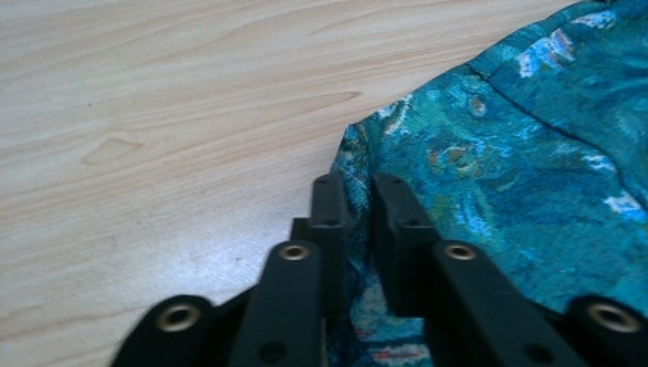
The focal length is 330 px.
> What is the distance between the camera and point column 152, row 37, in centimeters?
Somewhere near 16.6 cm.
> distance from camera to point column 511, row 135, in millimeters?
The depth is 118 mm.
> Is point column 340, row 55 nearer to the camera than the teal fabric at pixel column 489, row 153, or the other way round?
The teal fabric at pixel column 489, row 153, by the look of it.
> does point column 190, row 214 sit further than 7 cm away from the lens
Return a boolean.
true
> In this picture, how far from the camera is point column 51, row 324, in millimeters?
96 mm, roughly.
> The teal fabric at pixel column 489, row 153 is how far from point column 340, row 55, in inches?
roughly 3.3 in
